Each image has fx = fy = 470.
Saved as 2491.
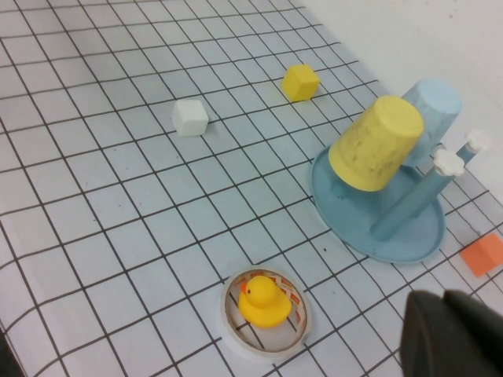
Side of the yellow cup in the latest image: right.
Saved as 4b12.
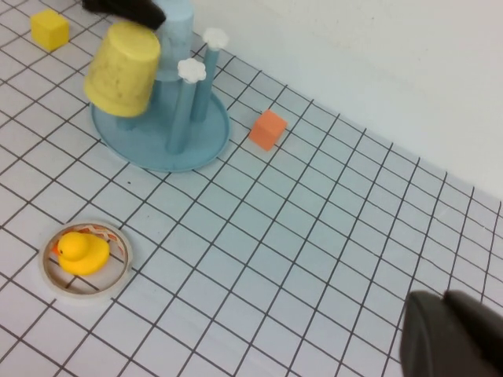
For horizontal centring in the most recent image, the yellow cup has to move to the right.
